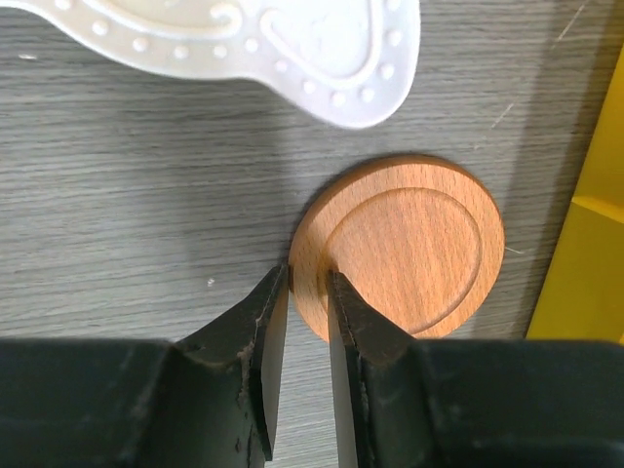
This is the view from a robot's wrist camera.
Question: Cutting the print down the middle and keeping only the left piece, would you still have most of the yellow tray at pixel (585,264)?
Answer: no

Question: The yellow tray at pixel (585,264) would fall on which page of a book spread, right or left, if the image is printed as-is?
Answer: right

